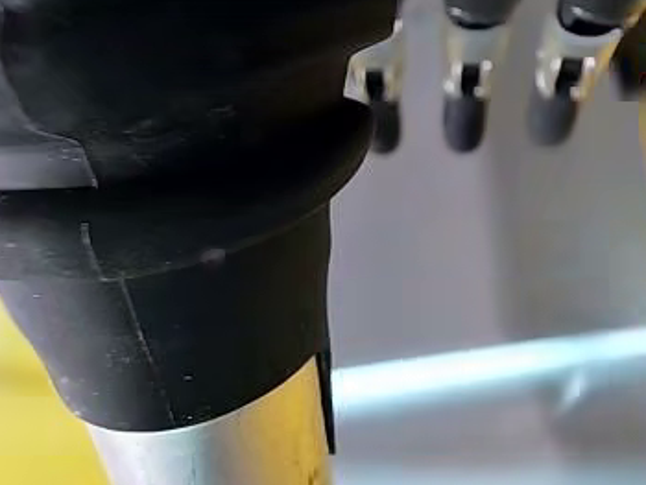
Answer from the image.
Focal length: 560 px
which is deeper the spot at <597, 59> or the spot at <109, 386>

The spot at <597, 59>.

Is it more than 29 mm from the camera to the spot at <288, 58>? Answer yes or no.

Yes.

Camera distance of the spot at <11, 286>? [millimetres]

Roughly 72 mm.

